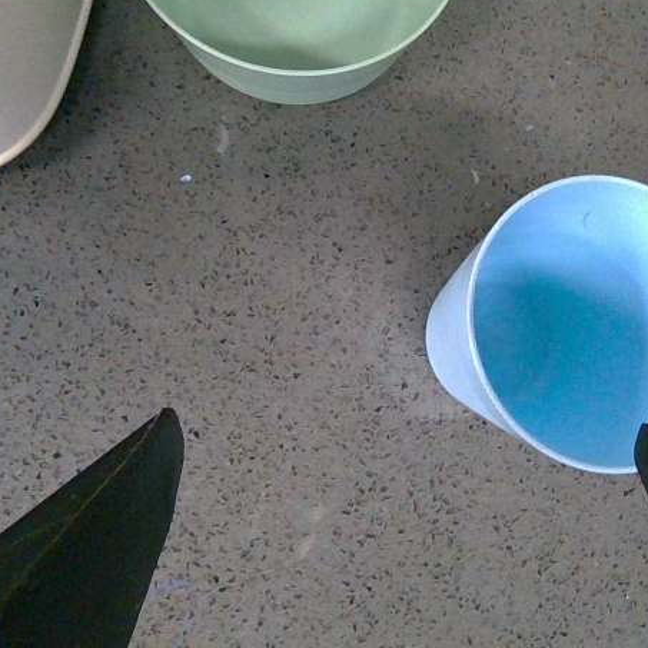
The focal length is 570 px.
How far the fingers are from the pale green bowl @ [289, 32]?
7.5 inches
